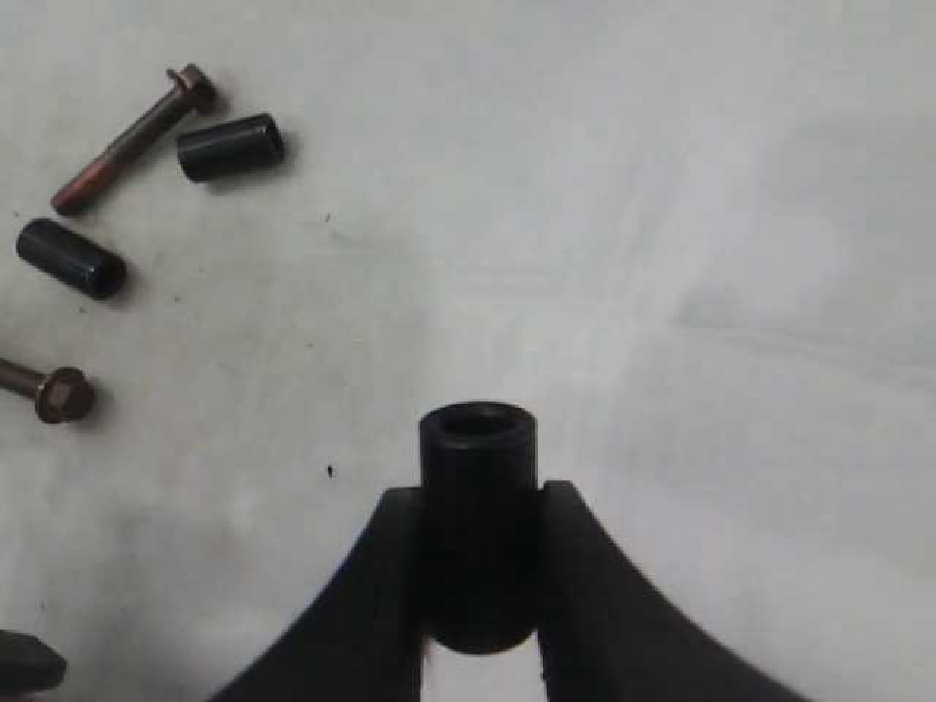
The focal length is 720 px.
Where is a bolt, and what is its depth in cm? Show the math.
Position in the image: (193, 91)
Endpoints: (53, 197), (206, 77)
Apparent size = √((206 − 53)² + (197 − 77)²) = 194 px
Real size ≈ 7.3 cm
Distance = focal length × real size / apparent size = 720 × 7.3 / 194 = 27.1 cm
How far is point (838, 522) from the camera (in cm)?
22.6
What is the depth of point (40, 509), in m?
0.255
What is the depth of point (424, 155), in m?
0.262
